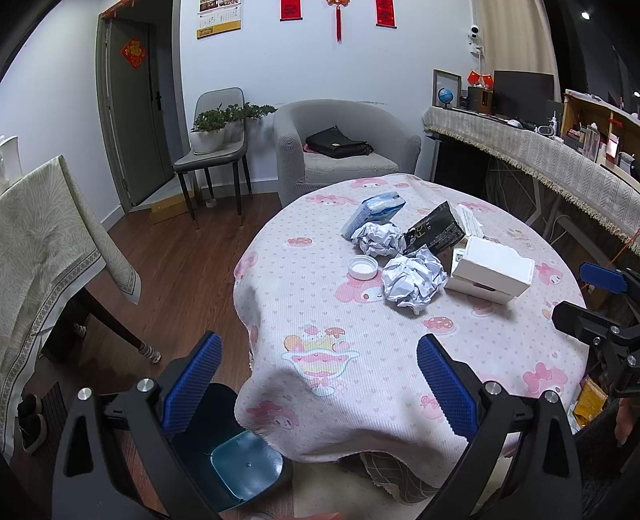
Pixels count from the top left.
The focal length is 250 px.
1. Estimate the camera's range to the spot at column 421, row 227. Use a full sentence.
The scene depth at the spot at column 421, row 227 is 0.242 meters.
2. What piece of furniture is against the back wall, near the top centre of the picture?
A grey armchair
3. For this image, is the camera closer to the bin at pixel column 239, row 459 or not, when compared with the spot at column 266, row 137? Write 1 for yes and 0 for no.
1
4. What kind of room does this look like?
A home living room
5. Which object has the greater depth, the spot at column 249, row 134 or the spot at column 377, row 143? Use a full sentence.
Given the spot at column 249, row 134 and the spot at column 377, row 143, the farther one from the lens is the spot at column 249, row 134.
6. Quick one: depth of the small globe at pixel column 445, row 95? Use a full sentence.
Judging by eye, the small globe at pixel column 445, row 95 is 1.215 meters from the camera.
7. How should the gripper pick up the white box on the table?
Grip opposite sides gently, without crushing it
